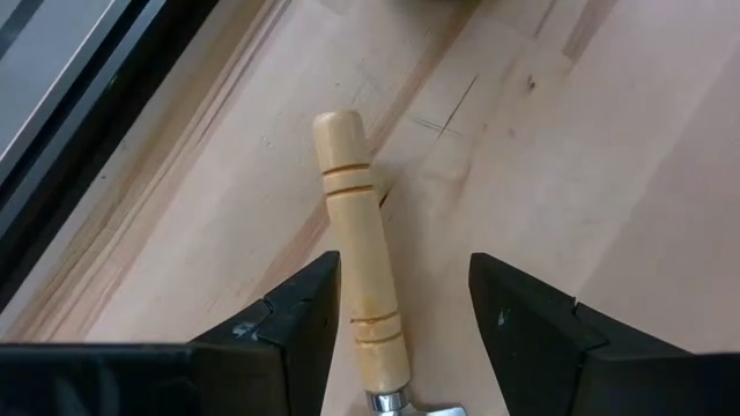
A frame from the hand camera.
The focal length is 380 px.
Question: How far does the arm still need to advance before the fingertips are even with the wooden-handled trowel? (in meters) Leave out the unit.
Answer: 0.025

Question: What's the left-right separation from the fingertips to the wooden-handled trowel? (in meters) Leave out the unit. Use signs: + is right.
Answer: -0.017

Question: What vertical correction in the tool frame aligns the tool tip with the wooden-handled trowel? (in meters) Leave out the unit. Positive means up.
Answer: +0.013

